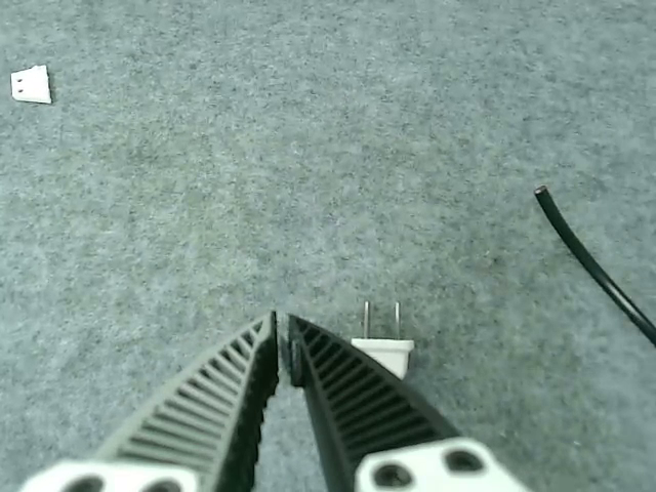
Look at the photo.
For this image, determine the depth of the spot at x=505, y=399. around 0.175m
For this image, determine the depth of the grey bench located at x=206, y=154. around 0.218m
For this image, determine the depth of the white scrap located at x=31, y=84. around 0.235m
For this image, determine the depth of the spot at x=620, y=320. around 0.187m
